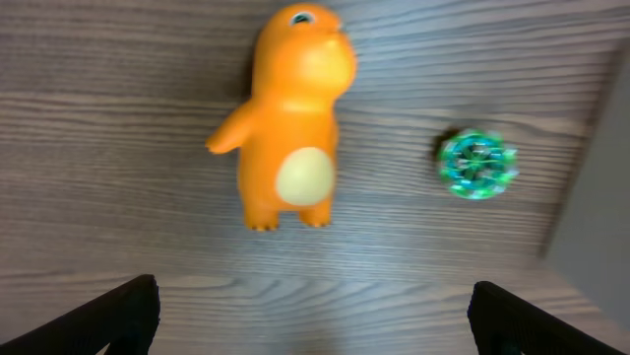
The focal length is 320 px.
Prompt: Coming at the green disc from the side nearest the gripper: is that from the right or left in the image?
[A] left [B] right
Response: A

Prompt: If the picture were reflected across its vertical centre line, is the green disc then to the left or right of the orange toy?
[A] left [B] right
Response: A

